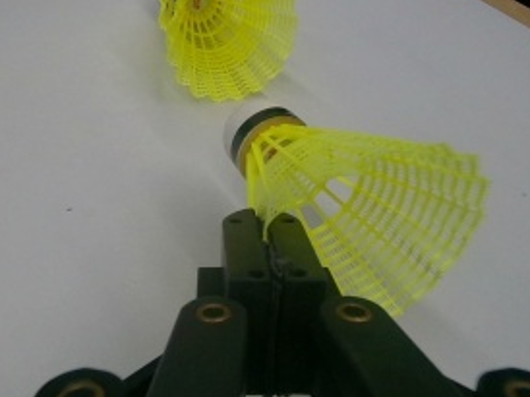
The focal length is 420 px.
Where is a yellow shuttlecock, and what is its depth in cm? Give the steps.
Location: (227, 22)
Edges: (167, 42), (293, 42)
Size in pixels = 293 − 167 = 126 px
Actual size ≈ 6.3 cm
Distance from the camera = focal length × actual size ÷ size in pixels = 420 × 6.3 ÷ 126 = 21.0 cm
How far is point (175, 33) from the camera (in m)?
0.210
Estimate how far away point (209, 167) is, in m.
0.189
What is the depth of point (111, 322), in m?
0.141
